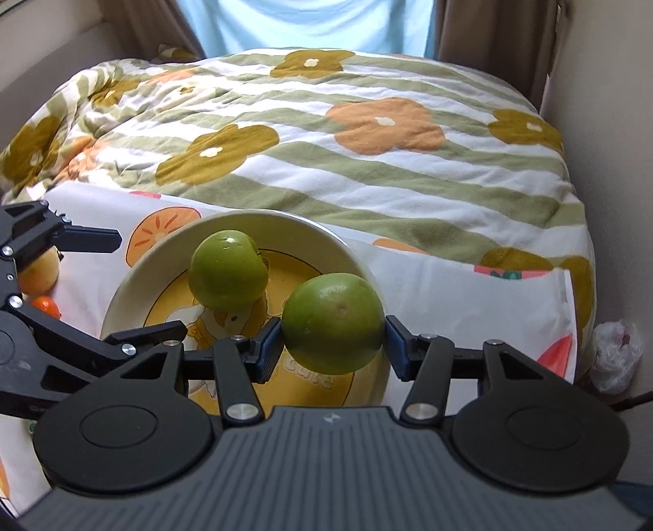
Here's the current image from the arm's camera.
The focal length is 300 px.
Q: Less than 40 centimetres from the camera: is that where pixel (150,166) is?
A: no
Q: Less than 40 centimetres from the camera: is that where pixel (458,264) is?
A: yes
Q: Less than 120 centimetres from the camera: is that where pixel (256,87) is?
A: yes
